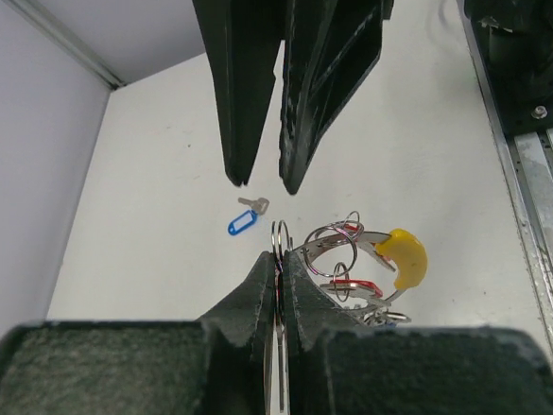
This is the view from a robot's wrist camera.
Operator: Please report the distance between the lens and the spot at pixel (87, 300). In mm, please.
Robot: 596 mm
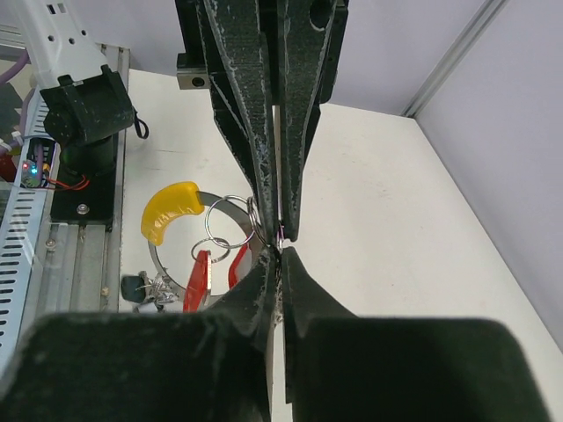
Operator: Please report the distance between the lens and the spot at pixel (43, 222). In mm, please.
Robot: 412 mm
